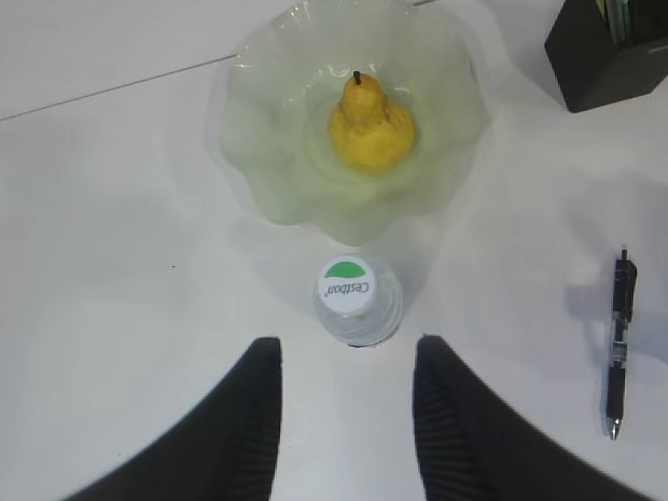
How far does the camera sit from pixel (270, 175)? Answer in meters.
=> Somewhere near 0.447 meters.
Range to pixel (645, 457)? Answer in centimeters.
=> 40.7 centimeters or so.
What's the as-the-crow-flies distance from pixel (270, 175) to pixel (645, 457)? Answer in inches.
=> The distance is about 14.4 inches.
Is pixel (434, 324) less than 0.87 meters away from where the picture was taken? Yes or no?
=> yes
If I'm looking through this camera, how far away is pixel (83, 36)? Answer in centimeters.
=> Looks like 54.0 centimeters.
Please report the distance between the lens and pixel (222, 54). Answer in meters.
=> About 0.518 meters.
